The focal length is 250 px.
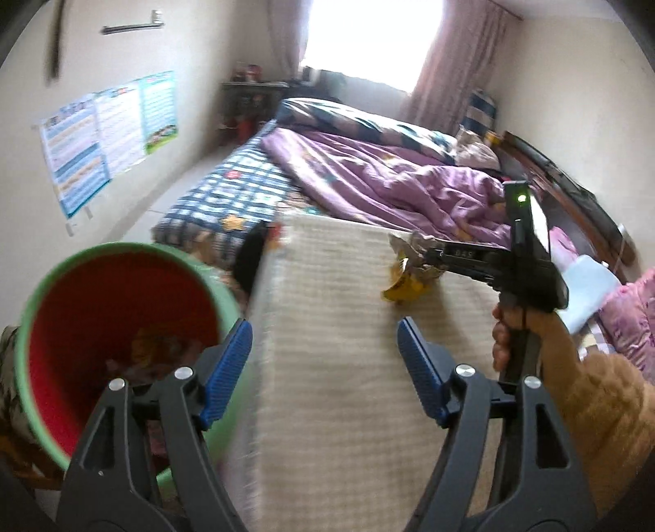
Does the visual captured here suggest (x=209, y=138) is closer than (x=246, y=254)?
No

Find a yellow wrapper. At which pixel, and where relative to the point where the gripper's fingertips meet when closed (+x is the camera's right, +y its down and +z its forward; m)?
[403, 290], offset (0.087, 0.003, 0.143)

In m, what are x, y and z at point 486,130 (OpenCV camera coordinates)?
(1.720, -1.354, 2.060)

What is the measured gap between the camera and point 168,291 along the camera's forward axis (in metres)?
0.234

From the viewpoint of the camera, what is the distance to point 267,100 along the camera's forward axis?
2279 mm

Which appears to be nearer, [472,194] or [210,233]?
[210,233]

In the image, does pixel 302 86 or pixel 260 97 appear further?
pixel 260 97

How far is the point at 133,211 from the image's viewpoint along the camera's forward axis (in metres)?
1.361

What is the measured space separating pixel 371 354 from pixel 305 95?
99.26 inches

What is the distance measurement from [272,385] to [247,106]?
2.843 m

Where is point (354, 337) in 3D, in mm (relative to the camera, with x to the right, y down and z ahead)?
(29, 82, 244)

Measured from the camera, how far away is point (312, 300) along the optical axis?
267 millimetres

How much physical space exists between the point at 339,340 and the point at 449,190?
1.091 meters

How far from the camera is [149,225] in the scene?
1398 mm

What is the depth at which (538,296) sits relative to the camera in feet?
0.469

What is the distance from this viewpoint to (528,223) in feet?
0.532

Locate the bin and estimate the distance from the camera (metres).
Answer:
(119, 348), 0.238 metres

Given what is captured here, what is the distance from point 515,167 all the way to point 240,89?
2.723 meters

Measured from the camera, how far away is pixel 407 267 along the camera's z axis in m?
0.287
